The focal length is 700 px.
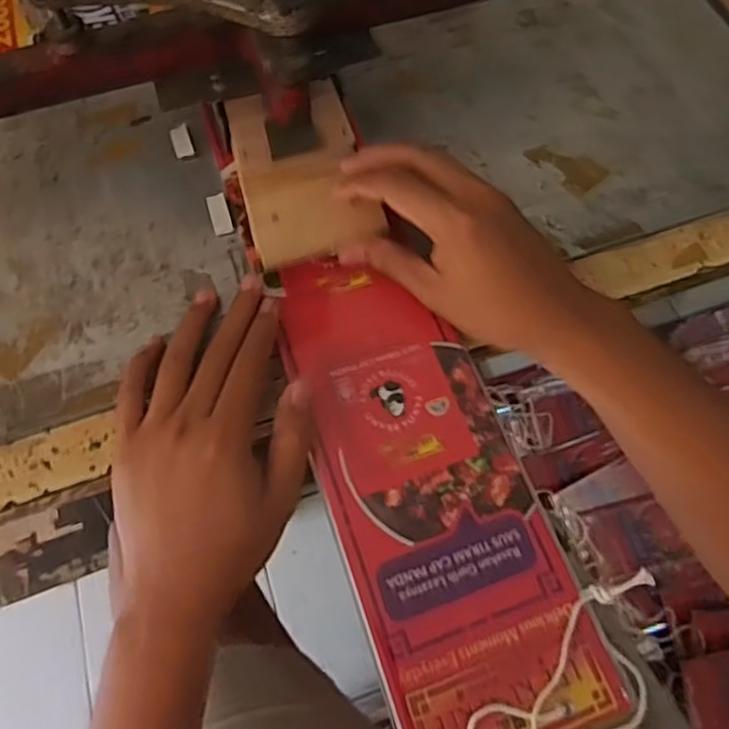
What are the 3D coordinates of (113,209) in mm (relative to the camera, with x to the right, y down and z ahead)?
(-169, -107, 445)

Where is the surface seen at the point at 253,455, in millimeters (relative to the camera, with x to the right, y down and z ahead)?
(-62, 43, 394)

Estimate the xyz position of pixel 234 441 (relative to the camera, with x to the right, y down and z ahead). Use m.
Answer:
(-0.069, 0.034, 0.378)

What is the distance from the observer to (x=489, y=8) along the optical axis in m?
0.533

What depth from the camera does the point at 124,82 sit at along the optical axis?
1.366 ft

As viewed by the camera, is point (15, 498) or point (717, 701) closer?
point (15, 498)

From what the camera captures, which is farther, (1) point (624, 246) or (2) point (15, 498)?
(1) point (624, 246)

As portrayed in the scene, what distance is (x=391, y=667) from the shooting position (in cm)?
37.6

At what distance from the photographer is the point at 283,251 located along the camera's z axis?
412mm

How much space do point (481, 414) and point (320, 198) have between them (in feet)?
0.516

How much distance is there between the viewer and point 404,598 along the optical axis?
387 mm

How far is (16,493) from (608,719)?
315 mm

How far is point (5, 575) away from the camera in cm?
123.9

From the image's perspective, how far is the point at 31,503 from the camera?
39.9 centimetres

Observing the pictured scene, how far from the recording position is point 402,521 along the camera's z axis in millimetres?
398

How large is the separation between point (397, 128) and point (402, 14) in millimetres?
81

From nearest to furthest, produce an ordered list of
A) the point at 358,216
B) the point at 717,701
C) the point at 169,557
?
the point at 169,557 → the point at 358,216 → the point at 717,701

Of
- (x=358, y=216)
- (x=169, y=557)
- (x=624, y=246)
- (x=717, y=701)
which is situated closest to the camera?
(x=169, y=557)

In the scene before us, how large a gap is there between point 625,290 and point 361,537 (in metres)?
0.229

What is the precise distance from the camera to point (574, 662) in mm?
383

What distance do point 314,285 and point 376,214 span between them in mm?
60

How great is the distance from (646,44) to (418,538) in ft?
1.371
